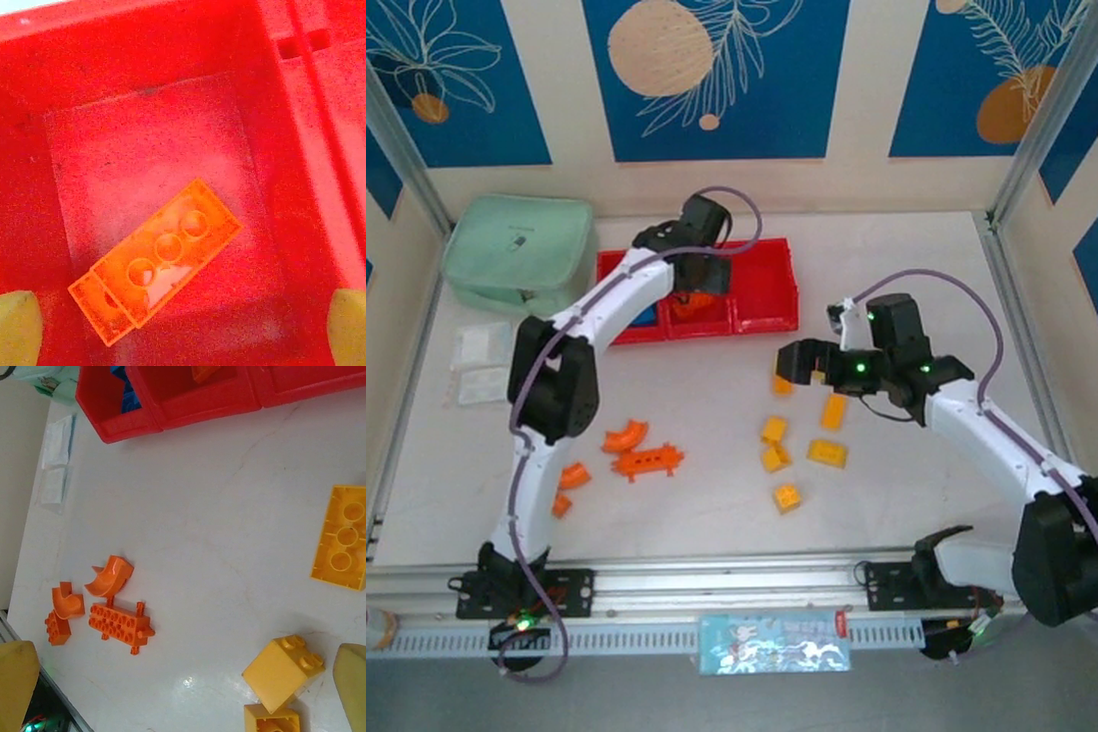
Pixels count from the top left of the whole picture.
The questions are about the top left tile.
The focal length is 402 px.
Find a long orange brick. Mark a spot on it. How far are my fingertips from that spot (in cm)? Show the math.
Where the fingertips would meet: pixel (183, 311), depth ≈ 9.4 cm
Long orange brick: pixel (157, 260), depth ≈ 17.3 cm
Ahead = object depth - fingertip depth = 17.3 - 9.4 = 7.9 cm
Right of the fingertips ≈ -1.0 cm
Down from the fingertips ≈ 0.7 cm
Straight-line distance = sqrt(ahead^2 + right^2 + down^2) = sqrt(7.9^2 + (-1.0)^2 + 0.7^2) = 8.0 cm
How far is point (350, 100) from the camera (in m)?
0.12
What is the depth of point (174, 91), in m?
0.20
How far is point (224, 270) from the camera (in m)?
0.19
